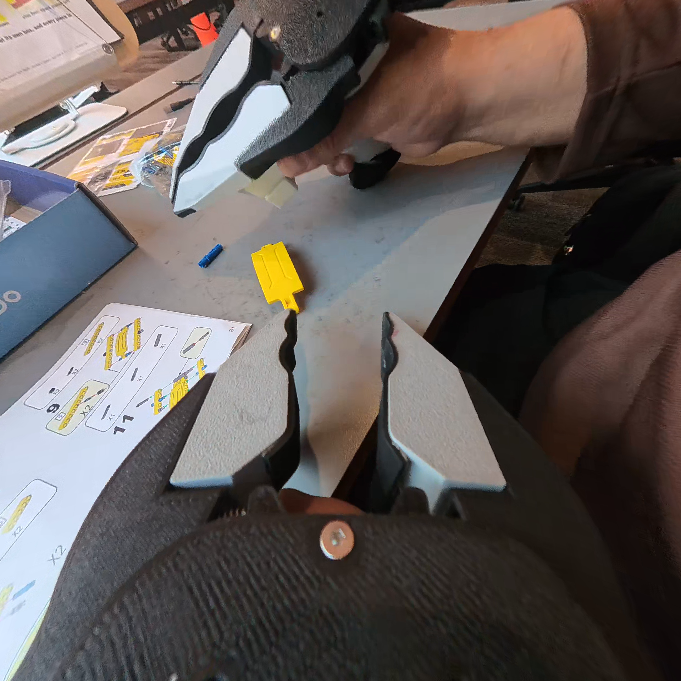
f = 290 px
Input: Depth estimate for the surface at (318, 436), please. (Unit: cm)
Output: The depth is 13.8 centimeters.
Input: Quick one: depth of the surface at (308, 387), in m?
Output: Looks like 0.153 meters.
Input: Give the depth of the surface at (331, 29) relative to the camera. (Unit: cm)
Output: Roughly 12.3 centimeters from the viewpoint.
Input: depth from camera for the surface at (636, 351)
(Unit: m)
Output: Its depth is about 0.141 meters.
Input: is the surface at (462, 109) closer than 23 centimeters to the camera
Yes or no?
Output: Yes
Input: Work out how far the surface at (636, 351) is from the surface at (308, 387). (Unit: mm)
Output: That's roughly 165 millimeters.
